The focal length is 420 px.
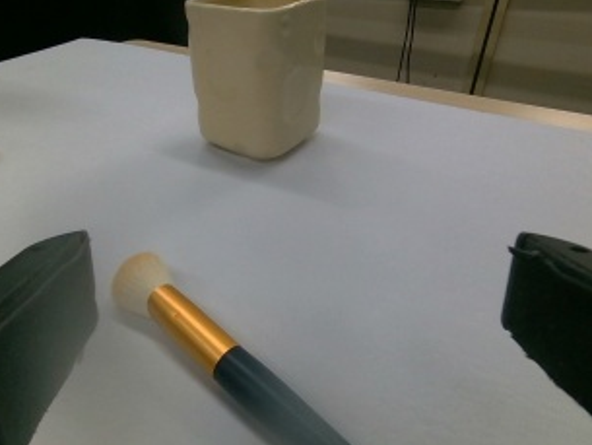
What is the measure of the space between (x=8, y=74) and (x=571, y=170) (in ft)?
1.97

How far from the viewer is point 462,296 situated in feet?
0.71

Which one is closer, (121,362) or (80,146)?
(121,362)

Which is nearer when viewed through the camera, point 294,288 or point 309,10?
point 294,288

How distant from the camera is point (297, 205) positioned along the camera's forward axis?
277mm

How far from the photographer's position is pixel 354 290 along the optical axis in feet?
0.71

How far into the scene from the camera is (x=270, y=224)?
0.26 metres

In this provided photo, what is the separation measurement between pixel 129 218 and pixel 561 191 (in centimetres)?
28.4

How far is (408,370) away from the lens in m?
0.18

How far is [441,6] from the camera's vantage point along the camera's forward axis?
1.34m

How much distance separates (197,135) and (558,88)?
1.33 m

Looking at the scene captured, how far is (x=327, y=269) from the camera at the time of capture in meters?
0.23

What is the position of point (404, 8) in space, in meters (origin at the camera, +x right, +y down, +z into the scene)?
(0.349, -0.693, 1.385)

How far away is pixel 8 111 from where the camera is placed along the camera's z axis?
15.76 inches

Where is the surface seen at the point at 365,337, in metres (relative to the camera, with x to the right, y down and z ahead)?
(0.031, 0.052, 0.195)

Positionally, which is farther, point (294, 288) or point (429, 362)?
point (294, 288)

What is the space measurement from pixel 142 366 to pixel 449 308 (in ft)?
0.47

